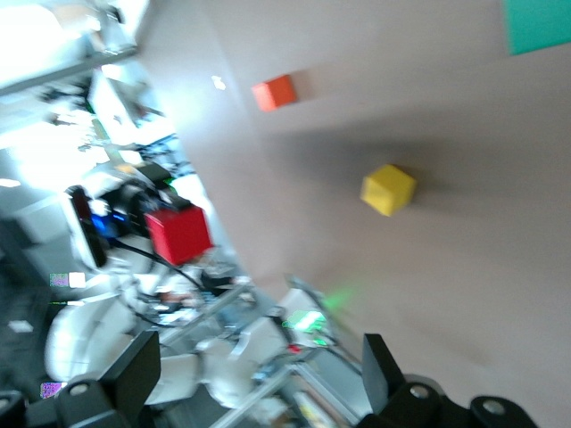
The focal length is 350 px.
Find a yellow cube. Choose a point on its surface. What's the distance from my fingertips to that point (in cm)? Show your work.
Where the fingertips would meet: pixel (265, 341), depth ≈ 16.4 cm
Yellow cube: pixel (389, 190), depth ≈ 49.5 cm
Forward = object depth - fingertip depth = 49.5 - 16.4 = 33.1 cm
Right of the fingertips ≈ 15.7 cm
Down from the fingertips ≈ -9.6 cm
Total distance = sqrt(forward^2 + right^2 + down^2) = sqrt(33.1^2 + 15.7^2 + (-9.6)^2) = 37.9 cm
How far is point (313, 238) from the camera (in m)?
0.902
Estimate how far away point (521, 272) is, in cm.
44.1
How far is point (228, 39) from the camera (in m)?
0.747
